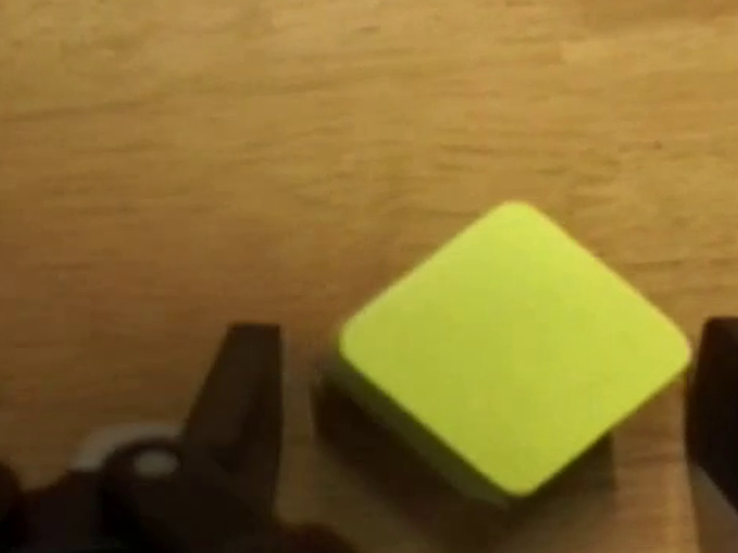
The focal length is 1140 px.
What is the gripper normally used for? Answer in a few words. Grasping and holding objects.
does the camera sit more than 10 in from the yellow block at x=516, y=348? no
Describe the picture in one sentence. A bright yellow-green block with rounded corners sits on a wooden surface between the dark jaws of a gripper.
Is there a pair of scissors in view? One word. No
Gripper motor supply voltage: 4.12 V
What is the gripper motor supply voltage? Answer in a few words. 4.12 V
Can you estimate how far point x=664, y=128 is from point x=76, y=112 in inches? It's about 3.9 in.
